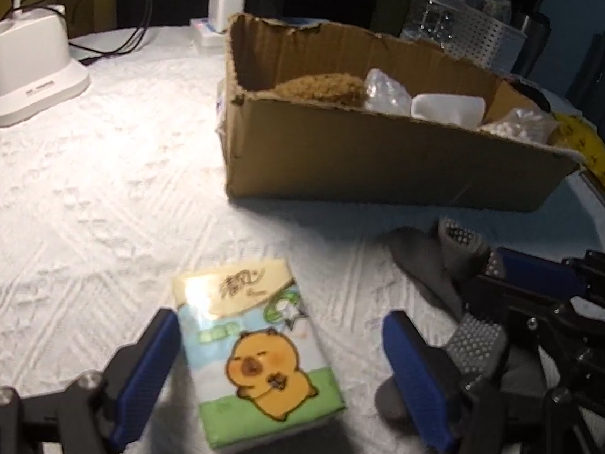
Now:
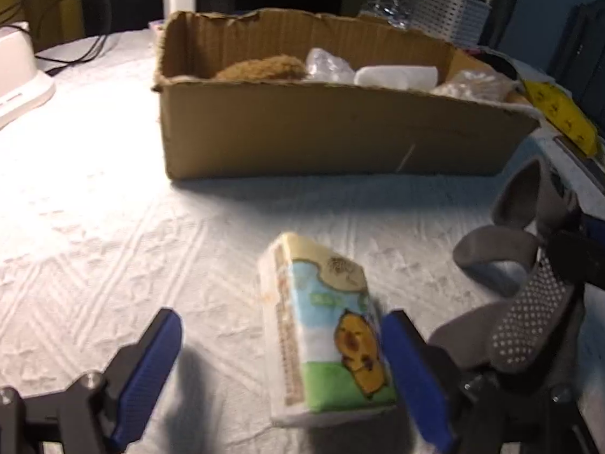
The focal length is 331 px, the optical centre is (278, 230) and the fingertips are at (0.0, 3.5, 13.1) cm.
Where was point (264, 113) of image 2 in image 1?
[334, 137]
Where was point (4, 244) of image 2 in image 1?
[37, 251]
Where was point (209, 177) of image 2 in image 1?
[269, 197]
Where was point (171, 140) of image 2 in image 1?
[240, 158]
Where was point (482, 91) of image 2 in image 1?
[530, 129]
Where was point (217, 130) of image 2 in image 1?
[290, 151]
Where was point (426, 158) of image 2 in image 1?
[477, 193]
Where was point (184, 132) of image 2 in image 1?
[254, 150]
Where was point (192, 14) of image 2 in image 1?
[250, 18]
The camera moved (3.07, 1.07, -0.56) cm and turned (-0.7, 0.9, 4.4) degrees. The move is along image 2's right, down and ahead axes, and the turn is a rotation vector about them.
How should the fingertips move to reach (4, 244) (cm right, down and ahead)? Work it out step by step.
Match in image 1: (37, 251)
Lens distortion: too large to triangulate
Estimated depth ≈ 13.6 cm
Right of the camera ≈ -15.2 cm
Down from the camera ≈ 0.8 cm
Offset = (right, down, depth) - fingertips = (-15.2, 0.8, 13.6) - (0.0, 3.5, 13.1) = (-15.2, -2.7, 0.5) cm
If I closed now, would that point be between the fingertips? no
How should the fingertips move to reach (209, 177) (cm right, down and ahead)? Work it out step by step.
Match in image 1: (269, 197)
Lens distortion: small
With the camera's turn undone = (269, 197) rotated by (0.7, -0.9, -4.4) degrees = (261, 194)
Parallax in x = 261 - 209 = 52 px
Pixels from centre = 261 - 278 = -17 px
Depth = (focal length × move right - pixels from centre × move ahead) / parallax = (331 × 3.07 - (-17) × (-0.56)) / 52 = (1016.17 - 9.52) / 52 = 1006.65 / 52 = 19.4 cm
Right of the camera ≈ -4.2 cm
Down from the camera ≈ -3.2 cm
Offset = (right, down, depth) - fingertips = (-4.2, -3.2, 19.4) - (0.0, 3.5, 13.1) = (-4.2, -6.7, 6.3) cm
If I closed now, would that point be between the fingertips? no
